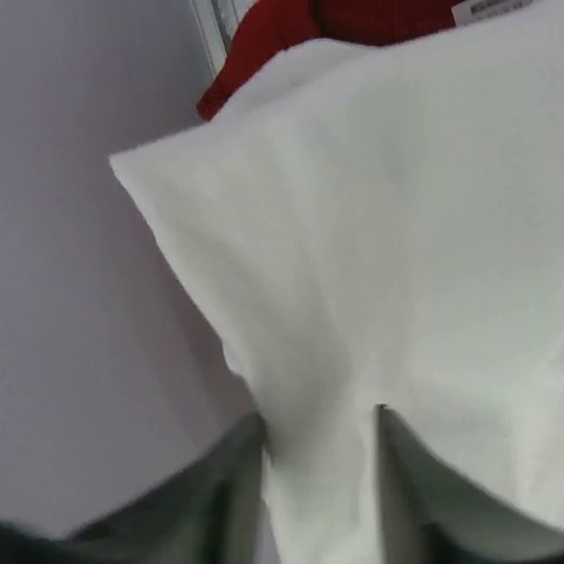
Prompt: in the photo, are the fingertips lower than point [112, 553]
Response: no

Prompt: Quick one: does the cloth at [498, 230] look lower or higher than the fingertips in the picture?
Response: higher

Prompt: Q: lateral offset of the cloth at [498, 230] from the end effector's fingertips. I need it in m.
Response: 0.055 metres right

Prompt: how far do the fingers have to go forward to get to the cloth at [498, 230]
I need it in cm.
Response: 5.8 centimetres

